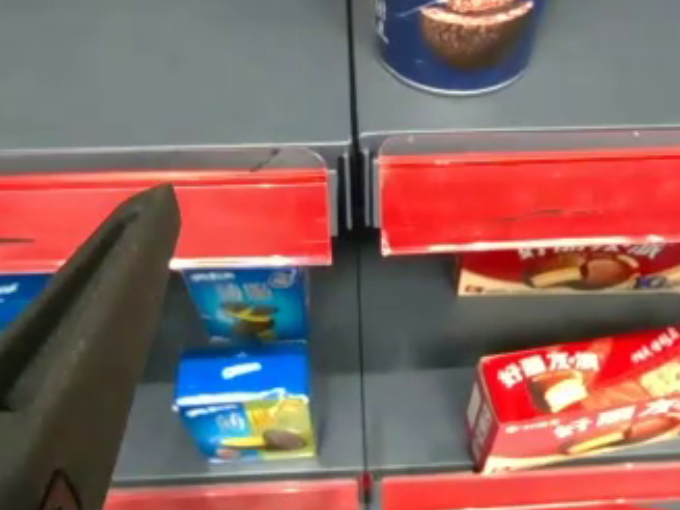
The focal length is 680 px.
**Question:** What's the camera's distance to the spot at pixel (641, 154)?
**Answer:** 10.2 inches

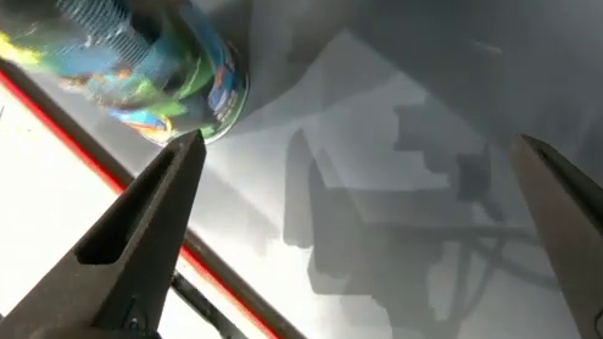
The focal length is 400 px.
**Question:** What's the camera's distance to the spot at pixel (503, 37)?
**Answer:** 9.0 inches

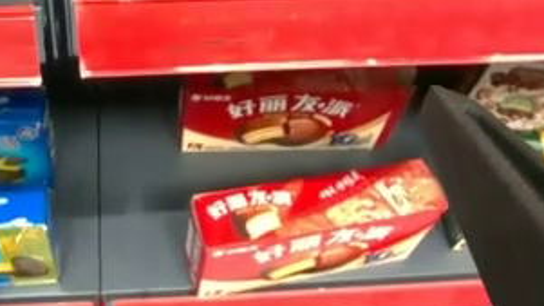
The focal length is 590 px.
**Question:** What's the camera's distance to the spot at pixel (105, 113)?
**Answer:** 28.1 inches

